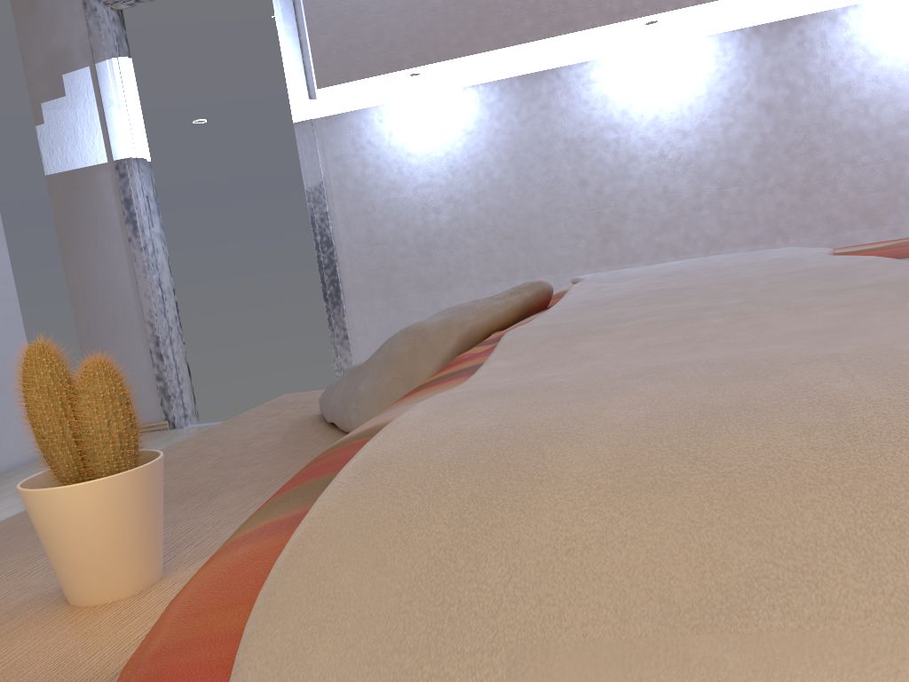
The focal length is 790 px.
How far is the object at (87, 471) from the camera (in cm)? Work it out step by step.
Opposite edges: (94, 353), (92, 606)
True span ≈ 26.8 cm
Span in the image = √((94 − 92)² + (606 − 353)²) = 253 px
Depth = focal length × true span / span in the image = 790 × 26.8 / 253 = 83.7 cm
